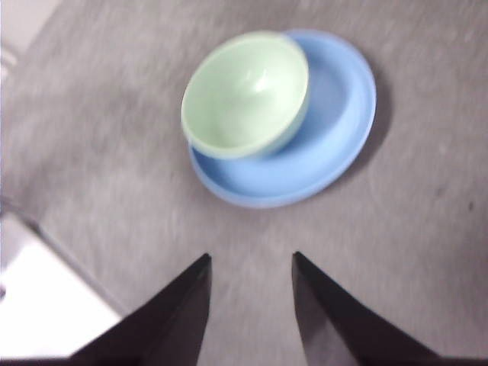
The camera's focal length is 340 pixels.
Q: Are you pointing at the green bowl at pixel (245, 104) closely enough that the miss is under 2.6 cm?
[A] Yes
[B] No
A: A
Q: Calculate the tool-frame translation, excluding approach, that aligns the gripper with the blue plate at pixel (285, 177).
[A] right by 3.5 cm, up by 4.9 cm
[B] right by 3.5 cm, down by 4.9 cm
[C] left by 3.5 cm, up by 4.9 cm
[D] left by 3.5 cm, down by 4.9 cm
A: B
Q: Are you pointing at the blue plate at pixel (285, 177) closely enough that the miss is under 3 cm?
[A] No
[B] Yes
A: A
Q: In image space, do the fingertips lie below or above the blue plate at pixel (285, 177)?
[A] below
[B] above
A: A
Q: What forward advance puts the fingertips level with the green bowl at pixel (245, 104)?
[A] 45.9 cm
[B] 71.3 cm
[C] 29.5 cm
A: C
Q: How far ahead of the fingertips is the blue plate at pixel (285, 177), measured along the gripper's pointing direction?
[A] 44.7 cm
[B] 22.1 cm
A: B
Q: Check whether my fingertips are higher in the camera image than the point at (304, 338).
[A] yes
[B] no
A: A
